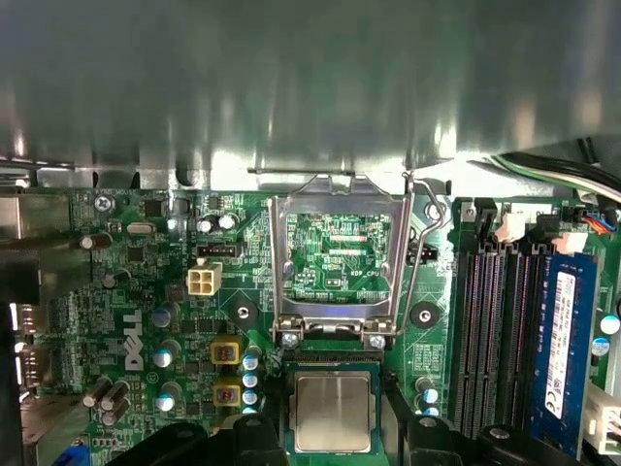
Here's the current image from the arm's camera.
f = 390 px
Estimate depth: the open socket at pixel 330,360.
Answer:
about 0.153 metres
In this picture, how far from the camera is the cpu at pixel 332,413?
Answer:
about 0.151 metres
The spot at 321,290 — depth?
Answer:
about 0.158 metres
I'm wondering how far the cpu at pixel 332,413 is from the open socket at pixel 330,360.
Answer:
about 0.020 metres
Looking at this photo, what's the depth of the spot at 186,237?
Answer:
about 0.155 metres
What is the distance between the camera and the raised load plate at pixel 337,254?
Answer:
about 0.156 metres
